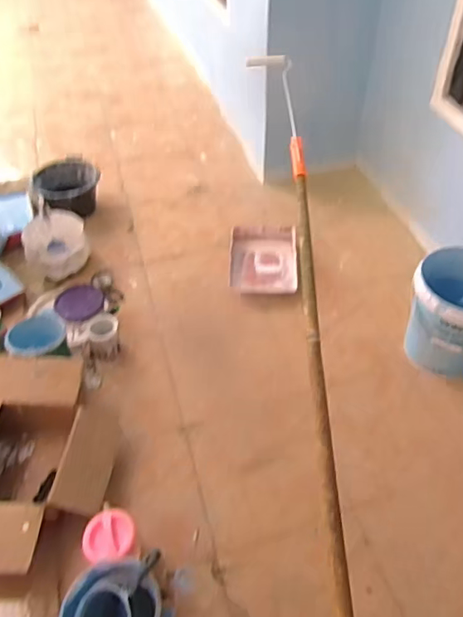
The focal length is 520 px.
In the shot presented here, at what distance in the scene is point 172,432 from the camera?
1.762m

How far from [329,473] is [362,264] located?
160.6cm

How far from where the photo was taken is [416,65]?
2.383 m

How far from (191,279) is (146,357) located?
0.410 meters

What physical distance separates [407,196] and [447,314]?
1114mm

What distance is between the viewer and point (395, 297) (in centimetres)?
212.0

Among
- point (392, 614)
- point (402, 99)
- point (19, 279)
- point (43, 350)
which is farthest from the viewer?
point (402, 99)

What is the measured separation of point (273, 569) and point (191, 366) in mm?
708

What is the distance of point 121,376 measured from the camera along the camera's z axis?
6.382 feet

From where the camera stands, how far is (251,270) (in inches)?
86.90

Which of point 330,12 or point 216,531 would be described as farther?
point 330,12

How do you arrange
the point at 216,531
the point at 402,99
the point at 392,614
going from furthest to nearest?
1. the point at 402,99
2. the point at 216,531
3. the point at 392,614

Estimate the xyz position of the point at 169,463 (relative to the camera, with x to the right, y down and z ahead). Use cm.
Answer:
(-18.9, 48.0, 170.8)

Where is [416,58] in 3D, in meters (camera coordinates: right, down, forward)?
(0.884, -1.199, 2.358)

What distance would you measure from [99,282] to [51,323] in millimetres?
405

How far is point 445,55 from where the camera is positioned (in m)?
1.837

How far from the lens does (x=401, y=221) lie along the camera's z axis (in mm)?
2444

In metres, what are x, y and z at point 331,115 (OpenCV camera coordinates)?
(0.502, -0.971, 2.530)

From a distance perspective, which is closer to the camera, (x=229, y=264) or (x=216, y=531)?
(x=216, y=531)

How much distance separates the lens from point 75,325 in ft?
6.819

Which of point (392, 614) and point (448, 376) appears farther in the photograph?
point (448, 376)

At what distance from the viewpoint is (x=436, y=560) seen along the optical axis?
1483mm

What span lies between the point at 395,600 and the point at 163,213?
185.4 cm
